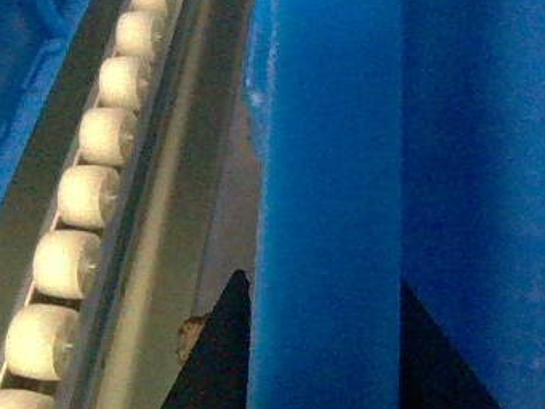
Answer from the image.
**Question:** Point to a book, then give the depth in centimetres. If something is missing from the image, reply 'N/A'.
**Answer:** N/A

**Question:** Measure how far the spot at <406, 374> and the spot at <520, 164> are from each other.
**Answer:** 17.0 cm

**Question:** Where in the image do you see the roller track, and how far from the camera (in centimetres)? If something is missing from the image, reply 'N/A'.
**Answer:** <95, 188>, 30.9 cm

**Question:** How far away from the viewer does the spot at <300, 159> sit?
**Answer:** 6.7 cm

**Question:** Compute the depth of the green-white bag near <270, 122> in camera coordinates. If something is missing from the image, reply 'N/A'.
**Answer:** N/A

